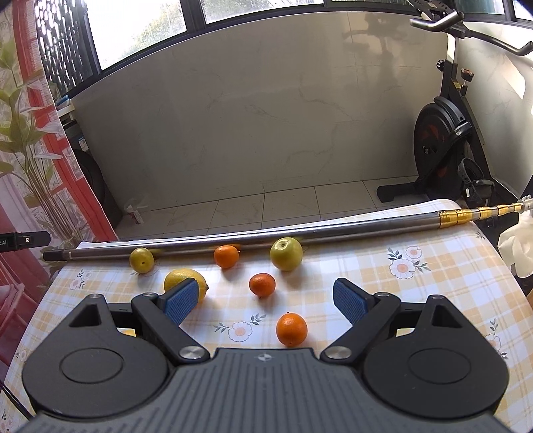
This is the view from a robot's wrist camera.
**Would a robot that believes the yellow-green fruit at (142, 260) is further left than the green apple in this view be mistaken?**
No.

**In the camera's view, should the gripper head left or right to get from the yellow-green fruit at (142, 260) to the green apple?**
Right.

